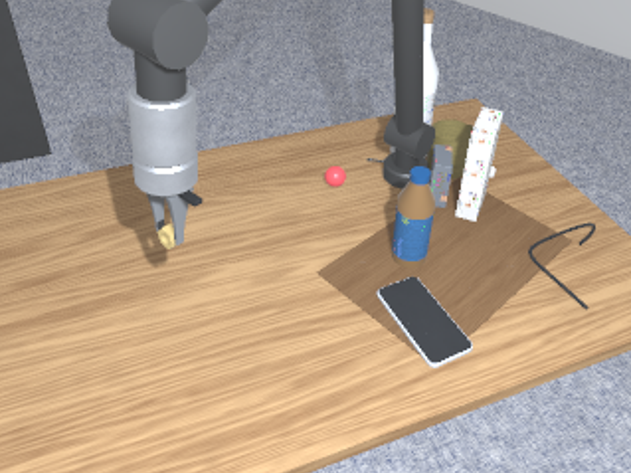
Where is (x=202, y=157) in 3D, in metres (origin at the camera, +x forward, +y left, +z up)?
(1.237, 0.223, 0.158)

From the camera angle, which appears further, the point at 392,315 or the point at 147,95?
the point at 392,315

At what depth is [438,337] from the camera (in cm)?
90.8

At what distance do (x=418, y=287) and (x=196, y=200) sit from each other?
0.426 metres

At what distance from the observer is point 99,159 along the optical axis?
9.145 ft

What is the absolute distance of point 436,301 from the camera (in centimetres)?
95.6

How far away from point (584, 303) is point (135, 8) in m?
0.767

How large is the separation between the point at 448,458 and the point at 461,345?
101.1 centimetres

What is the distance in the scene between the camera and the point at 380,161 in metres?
1.226

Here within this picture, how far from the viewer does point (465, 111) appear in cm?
137.9

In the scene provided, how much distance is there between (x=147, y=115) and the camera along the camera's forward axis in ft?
2.026

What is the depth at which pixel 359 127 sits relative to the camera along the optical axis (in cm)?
132.5

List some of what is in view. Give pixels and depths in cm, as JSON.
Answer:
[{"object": "bottle", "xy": [414, 220], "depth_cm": 95.0}, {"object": "phone", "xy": [424, 321], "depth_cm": 92.8}, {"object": "box", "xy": [479, 163], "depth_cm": 102.2}]

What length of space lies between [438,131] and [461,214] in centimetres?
19.5

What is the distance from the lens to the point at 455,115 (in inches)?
53.78

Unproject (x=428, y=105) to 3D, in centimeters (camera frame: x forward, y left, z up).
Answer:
(115.1, -21.2, 24.6)
